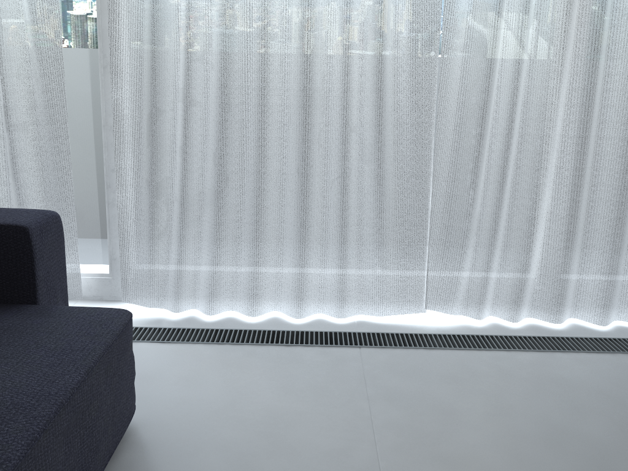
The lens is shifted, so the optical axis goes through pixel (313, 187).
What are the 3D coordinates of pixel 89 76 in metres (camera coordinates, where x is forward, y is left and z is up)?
(2.00, 0.83, 0.41)

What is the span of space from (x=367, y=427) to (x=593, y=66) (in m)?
1.37

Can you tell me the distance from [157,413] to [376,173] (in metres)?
1.01

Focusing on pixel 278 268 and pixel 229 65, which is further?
pixel 278 268

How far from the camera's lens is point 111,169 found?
2.03 m

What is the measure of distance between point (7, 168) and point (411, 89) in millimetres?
1489

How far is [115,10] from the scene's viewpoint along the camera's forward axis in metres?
1.80

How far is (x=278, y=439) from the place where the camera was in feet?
4.33

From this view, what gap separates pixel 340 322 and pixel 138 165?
3.03 feet

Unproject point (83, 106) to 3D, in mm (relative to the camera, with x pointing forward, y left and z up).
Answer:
(2022, 862, 301)

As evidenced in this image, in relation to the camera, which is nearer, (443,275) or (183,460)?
(183,460)

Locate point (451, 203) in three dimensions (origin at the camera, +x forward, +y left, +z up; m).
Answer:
(1.94, -0.49, -0.06)

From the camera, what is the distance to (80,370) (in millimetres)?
1049

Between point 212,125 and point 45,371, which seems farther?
point 212,125

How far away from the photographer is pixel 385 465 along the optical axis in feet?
4.07

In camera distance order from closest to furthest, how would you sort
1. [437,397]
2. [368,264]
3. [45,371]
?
[45,371]
[437,397]
[368,264]

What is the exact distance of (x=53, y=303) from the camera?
1.44m

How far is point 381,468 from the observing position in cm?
123

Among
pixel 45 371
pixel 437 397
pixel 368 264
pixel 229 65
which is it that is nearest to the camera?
pixel 45 371

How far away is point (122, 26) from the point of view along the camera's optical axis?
1816 millimetres

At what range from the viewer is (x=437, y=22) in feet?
5.93

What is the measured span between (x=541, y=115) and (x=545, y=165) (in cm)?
17

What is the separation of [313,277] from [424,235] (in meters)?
0.43
